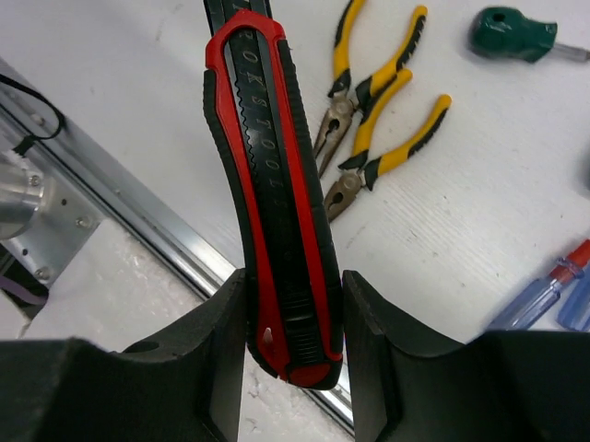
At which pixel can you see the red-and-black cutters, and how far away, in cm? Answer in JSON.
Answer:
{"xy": [277, 184], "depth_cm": 12.5}

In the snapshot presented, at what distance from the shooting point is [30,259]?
0.327 m

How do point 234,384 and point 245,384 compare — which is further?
point 245,384

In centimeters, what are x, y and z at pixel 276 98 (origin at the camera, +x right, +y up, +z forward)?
(-0.8, 4.2, 12.1)

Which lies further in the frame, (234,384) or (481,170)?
(481,170)

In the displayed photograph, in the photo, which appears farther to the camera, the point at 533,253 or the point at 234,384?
the point at 533,253

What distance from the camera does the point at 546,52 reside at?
27.1 centimetres

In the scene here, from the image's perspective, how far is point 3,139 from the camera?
34.1 centimetres

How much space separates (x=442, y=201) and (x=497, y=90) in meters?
0.101

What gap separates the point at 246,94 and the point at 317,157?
0.617 feet

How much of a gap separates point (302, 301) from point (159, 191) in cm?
24.1

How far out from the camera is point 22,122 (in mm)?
357

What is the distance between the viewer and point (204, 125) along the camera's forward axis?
32.6 cm

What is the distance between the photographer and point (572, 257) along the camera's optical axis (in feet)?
0.857

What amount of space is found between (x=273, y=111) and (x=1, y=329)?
37.1 centimetres

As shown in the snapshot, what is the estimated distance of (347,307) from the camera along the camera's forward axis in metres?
0.122

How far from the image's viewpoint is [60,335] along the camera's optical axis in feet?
1.067

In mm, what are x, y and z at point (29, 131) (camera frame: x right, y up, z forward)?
(-268, 92, 355)
